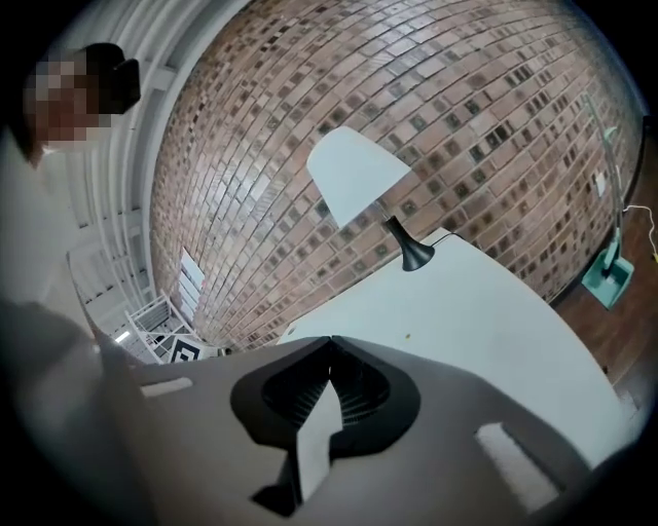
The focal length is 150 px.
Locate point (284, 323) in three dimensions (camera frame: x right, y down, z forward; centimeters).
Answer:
(-25.5, 34.9, 82.2)

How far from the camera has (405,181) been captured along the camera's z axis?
1.324 feet

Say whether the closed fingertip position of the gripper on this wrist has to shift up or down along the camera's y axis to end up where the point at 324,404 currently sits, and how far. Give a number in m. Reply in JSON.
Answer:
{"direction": "down", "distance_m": 0.189}

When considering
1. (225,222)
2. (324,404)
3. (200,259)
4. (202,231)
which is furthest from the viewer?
(200,259)

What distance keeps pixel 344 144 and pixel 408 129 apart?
0.267m

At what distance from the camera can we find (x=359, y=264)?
55.2 centimetres

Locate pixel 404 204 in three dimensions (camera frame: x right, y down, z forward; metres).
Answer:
(0.229, -0.173, 0.430)

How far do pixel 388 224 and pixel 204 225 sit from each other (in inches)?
37.33

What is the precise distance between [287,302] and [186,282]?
3.709ft

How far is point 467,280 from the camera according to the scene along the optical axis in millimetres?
202

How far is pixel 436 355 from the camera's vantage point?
0.508 ft

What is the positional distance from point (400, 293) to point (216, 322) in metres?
1.534

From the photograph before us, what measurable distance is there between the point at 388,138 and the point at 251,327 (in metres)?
1.249

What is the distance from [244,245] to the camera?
2.252 feet

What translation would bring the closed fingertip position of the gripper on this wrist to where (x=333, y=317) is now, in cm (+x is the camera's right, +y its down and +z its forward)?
(2.0, 12.8, 37.1)

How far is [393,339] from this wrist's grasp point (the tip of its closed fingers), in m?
0.190

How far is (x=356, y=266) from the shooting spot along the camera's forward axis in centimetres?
55.8

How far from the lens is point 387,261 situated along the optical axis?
20.31 inches

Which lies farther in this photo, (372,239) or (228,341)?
(228,341)

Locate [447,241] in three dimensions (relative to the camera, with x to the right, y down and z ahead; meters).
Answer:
(0.292, -0.048, 0.326)

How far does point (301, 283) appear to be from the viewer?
66.7 cm

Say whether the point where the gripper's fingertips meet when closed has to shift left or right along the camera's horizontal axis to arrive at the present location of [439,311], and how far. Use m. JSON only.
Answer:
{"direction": "right", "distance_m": 0.179}

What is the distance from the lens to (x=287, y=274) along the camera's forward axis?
0.673m

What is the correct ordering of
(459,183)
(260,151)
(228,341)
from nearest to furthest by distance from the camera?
(459,183), (260,151), (228,341)

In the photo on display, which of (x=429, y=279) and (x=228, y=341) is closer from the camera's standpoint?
(x=429, y=279)

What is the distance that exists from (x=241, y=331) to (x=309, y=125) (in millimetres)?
1342

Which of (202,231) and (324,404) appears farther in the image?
(202,231)
